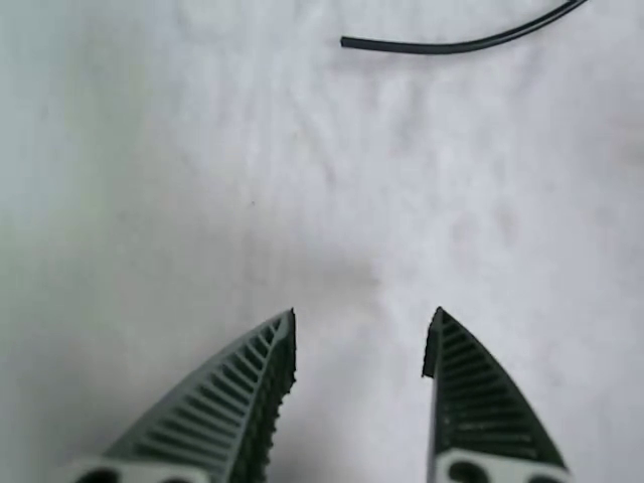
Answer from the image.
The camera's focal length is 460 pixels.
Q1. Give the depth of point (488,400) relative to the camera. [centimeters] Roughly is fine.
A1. 9 cm

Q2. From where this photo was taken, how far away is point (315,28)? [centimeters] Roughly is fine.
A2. 13 cm

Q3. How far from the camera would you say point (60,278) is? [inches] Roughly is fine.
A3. 6 in

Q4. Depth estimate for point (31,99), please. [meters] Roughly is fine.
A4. 0.15 m

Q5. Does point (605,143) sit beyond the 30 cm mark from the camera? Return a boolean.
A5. false

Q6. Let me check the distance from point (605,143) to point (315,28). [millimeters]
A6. 88 mm

